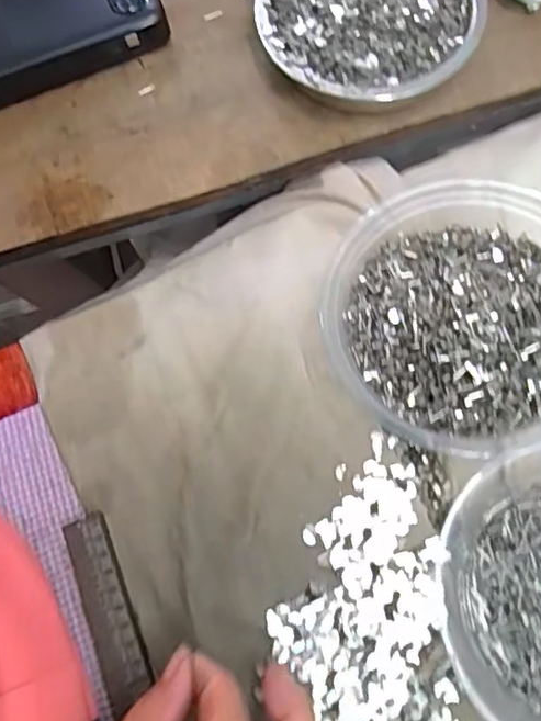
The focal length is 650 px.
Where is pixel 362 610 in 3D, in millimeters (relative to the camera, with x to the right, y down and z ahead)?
(41, 110, 306)

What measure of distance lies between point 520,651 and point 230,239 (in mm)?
249

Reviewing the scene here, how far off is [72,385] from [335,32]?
0.235m

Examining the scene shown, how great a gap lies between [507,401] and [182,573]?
0.170 metres

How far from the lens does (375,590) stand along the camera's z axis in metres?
0.307

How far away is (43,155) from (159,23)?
10.0cm

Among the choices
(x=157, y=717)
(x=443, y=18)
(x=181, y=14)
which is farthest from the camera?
(x=181, y=14)

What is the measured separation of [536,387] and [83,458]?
0.221 m

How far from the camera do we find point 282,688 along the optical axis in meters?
0.256

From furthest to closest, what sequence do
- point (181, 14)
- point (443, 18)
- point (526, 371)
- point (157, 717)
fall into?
point (181, 14), point (443, 18), point (526, 371), point (157, 717)

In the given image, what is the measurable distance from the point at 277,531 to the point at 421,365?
0.339 ft

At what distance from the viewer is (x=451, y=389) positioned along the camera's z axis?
30.2cm

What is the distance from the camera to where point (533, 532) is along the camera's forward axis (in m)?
0.297

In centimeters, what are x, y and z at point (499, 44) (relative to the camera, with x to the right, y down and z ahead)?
(13.3, -18.3, 36.0)

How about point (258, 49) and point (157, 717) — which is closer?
point (157, 717)

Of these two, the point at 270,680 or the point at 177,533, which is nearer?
the point at 270,680

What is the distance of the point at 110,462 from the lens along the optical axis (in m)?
0.332

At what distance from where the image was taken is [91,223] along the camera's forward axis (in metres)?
0.346

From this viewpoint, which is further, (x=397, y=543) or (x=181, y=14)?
(x=181, y=14)

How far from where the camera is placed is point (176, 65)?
36.8 centimetres

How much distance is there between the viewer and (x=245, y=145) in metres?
0.350

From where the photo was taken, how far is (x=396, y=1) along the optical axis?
33.6 centimetres

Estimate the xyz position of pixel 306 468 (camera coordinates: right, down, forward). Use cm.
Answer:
(1.8, 5.1, 32.6)
